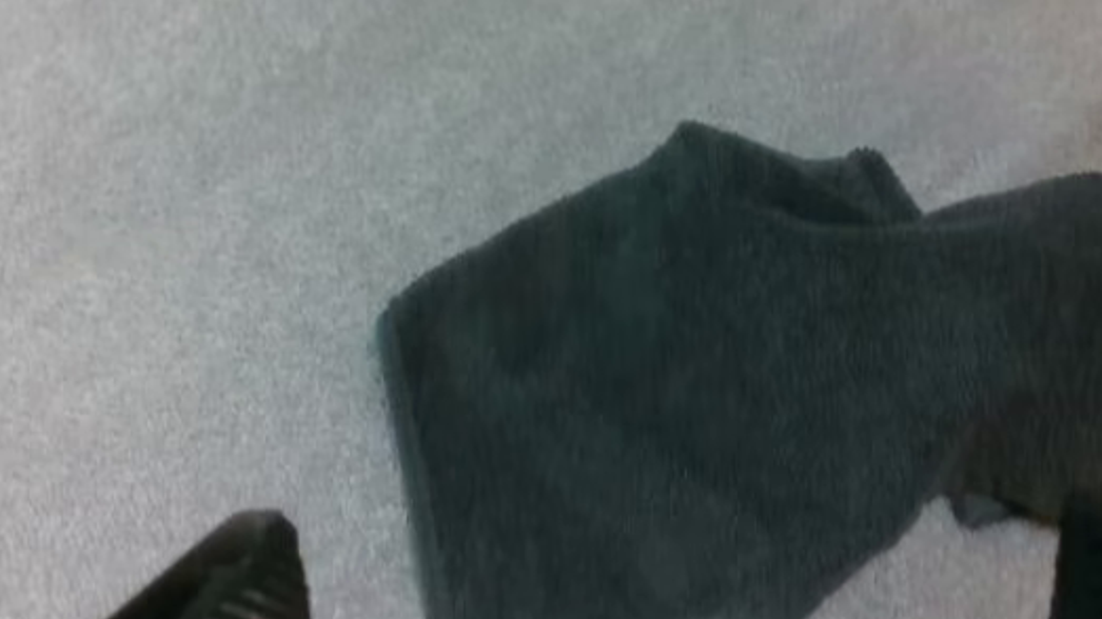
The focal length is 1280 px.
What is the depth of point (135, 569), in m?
0.396
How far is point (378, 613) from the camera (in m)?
0.392
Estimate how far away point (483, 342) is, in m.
0.443
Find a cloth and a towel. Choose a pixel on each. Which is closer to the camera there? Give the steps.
Cloth: pixel (291, 13), depth ≈ 52.8 cm
Towel: pixel (679, 398), depth ≈ 42.9 cm
Compare the depths: 42.9 < 52.8
Closer: towel
